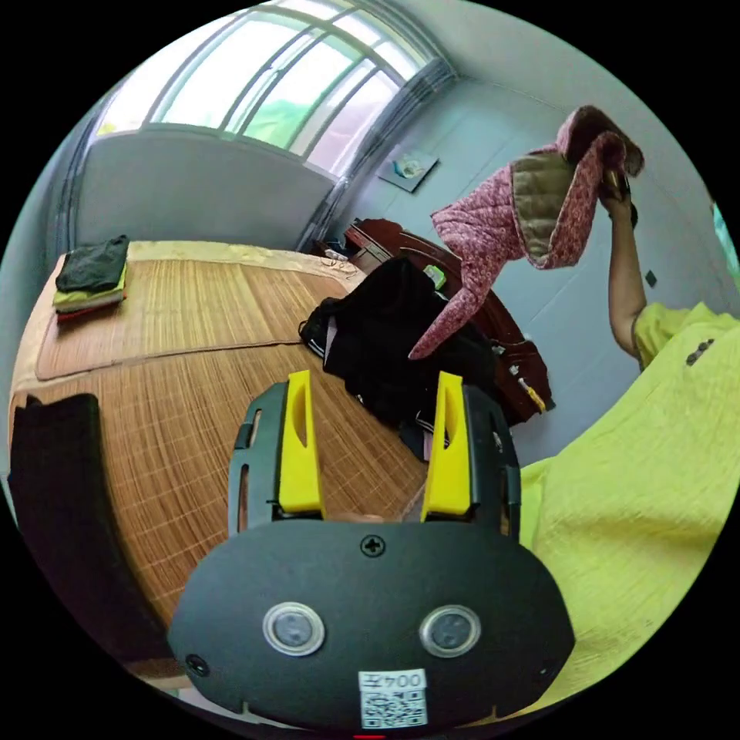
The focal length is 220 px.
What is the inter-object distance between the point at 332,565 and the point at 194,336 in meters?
0.723

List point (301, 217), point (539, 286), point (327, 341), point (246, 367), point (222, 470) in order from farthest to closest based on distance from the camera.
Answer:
1. point (301, 217)
2. point (539, 286)
3. point (327, 341)
4. point (246, 367)
5. point (222, 470)

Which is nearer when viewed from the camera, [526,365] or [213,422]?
[213,422]

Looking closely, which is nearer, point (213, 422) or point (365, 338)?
point (213, 422)

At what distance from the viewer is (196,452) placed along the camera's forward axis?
356mm

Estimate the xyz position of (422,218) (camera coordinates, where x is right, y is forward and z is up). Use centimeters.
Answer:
(45.9, 163.4, 143.7)

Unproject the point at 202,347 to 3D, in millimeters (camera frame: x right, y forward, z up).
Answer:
(-490, 513, 87)

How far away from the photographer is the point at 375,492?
546 millimetres

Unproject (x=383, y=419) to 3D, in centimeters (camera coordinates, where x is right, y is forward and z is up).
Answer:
(4.0, 75.6, -14.8)

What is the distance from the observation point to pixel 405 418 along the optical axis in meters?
0.774

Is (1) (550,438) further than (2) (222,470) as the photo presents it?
Yes

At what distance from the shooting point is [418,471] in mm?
688

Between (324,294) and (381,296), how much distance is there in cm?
55.5

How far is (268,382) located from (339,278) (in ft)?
3.823

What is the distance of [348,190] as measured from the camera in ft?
5.986

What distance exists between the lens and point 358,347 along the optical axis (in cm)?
78.0

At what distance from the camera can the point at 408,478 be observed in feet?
2.108

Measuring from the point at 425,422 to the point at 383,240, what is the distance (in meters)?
1.742

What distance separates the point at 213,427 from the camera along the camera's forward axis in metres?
0.416

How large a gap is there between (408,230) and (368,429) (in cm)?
188.8

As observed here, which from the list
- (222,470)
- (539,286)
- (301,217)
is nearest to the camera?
(222,470)

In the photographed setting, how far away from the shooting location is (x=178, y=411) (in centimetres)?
37.9

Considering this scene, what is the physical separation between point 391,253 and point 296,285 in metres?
1.063
